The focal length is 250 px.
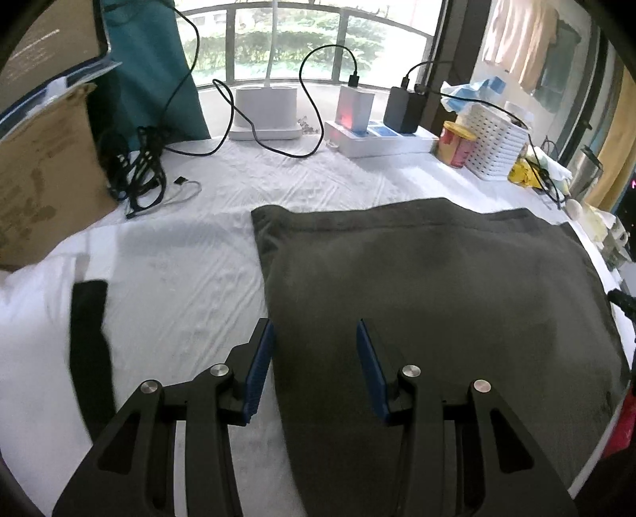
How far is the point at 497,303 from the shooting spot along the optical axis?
0.507ft

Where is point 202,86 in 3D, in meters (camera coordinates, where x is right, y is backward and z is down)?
(-0.751, -1.212, -1.171)

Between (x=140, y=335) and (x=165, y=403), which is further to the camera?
(x=140, y=335)

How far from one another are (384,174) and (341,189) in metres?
0.071

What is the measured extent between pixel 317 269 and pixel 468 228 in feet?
0.559

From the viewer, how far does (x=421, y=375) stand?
72 mm

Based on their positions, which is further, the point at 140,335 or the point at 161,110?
the point at 161,110

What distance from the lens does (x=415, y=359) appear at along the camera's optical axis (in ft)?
0.414

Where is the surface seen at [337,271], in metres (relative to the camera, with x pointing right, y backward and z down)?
(0.015, -0.161, 0.008)

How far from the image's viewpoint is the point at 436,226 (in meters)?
0.205

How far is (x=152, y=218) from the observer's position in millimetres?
173

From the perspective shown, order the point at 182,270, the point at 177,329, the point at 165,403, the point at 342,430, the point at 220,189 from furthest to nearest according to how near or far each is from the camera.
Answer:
the point at 220,189 → the point at 182,270 → the point at 177,329 → the point at 342,430 → the point at 165,403

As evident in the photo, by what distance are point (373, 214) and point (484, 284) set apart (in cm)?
11.6

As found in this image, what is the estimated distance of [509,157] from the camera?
28.3 centimetres

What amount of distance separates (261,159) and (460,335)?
10.06 inches

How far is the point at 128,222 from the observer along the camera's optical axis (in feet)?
0.528

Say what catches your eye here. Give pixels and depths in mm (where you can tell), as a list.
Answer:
- garment [429,302]: 152 mm
- box [43,179]
- table [191,278]: 151 mm
- basket [497,143]: 261 mm

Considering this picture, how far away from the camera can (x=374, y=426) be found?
10.2cm
